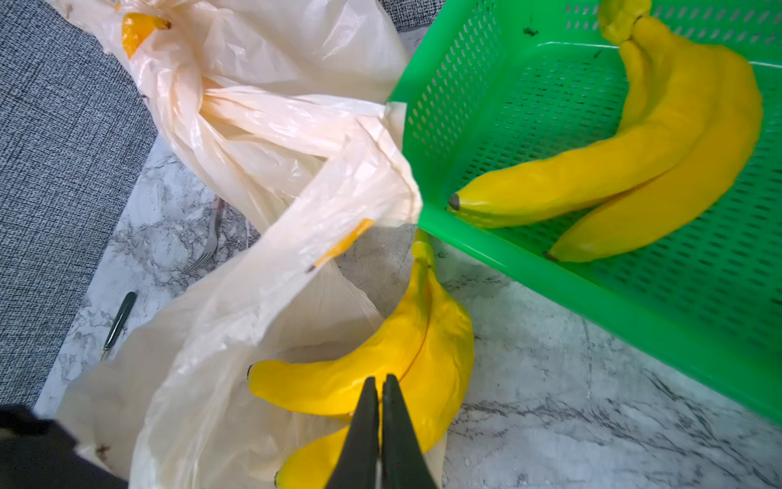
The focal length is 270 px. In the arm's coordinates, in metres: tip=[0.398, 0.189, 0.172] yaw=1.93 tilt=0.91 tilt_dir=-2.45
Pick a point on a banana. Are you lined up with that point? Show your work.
Banana: at (381, 360)
Going straight down, the gripper lands at: (440, 375)
Error right in the image ≈ -0.035 m
Error up in the image ≈ 0.008 m
Image right, in the arm's axes = (cos(yaw), sin(yaw)) = (cos(1.93), sin(1.93)) = (-0.352, 0.936)
Image up, in the arm's axes = (-sin(yaw), cos(yaw)) = (-0.936, -0.352)
Move = error right × image right + error up × image up = -0.035 × (-0.352, 0.936) + 0.008 × (-0.936, -0.352) = (0.005, -0.036) m
Target = tip + move = (0.398, 0.189) + (0.005, -0.036) = (0.403, 0.153) m
Length of the move = √(0.005² + (-0.036)²) = 0.036 m
Lined up (within 0.02 m)? 0.036 ≥ 0.02, so no
